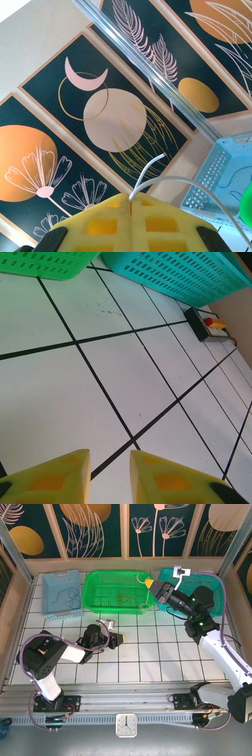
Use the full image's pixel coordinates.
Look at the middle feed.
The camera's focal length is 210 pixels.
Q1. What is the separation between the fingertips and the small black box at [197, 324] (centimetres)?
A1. About 37.4 cm.

